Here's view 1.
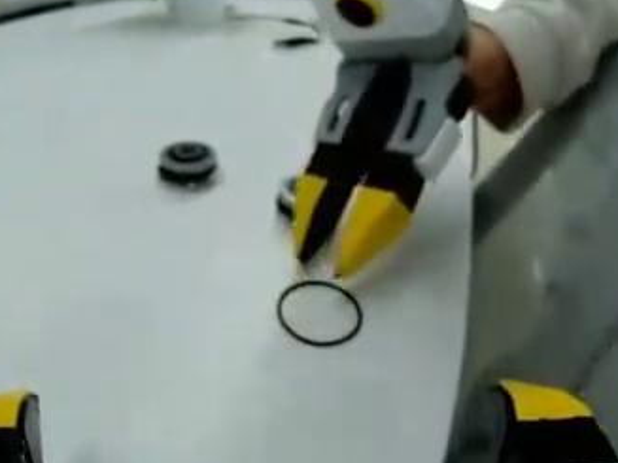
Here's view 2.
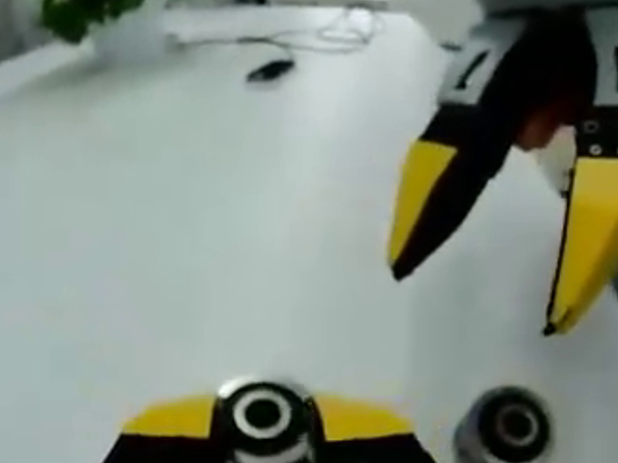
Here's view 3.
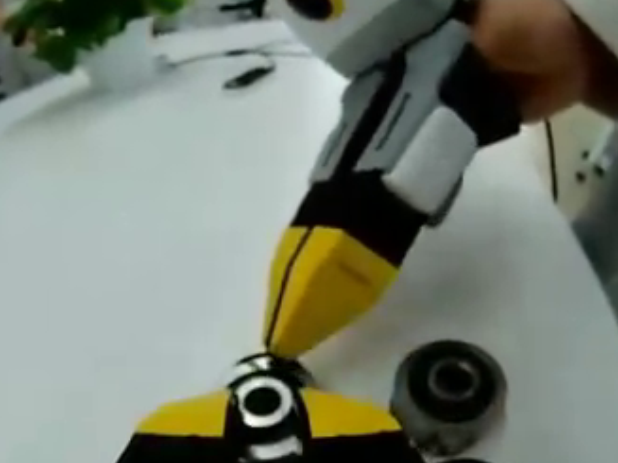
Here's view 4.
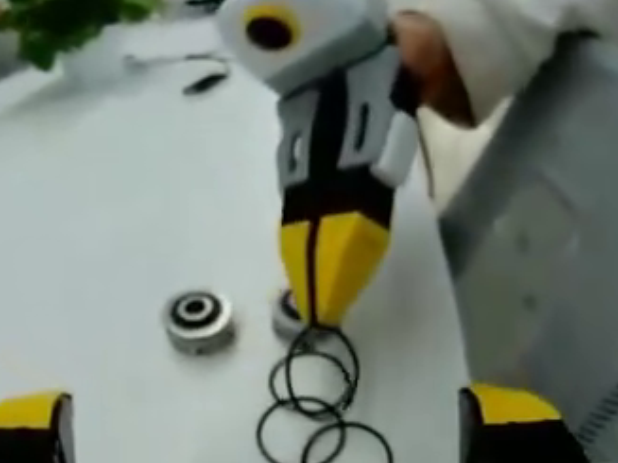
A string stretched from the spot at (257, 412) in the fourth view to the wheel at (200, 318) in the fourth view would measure 6.3 cm.
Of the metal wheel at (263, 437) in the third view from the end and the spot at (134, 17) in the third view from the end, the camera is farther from the spot at (134, 17) in the third view from the end.
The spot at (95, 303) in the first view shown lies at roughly 18.0 cm from the camera.
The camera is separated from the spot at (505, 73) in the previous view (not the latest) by 15.0 cm.
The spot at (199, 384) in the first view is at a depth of 16.0 cm.
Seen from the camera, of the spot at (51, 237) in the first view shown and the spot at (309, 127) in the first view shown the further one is the spot at (309, 127) in the first view shown.
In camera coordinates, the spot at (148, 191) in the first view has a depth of 26.3 cm.
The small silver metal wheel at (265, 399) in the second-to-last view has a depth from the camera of 13.0 cm.
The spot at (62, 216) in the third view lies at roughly 27.7 cm from the camera.
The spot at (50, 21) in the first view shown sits 76.3 cm from the camera.
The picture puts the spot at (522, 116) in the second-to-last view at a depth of 17.0 cm.
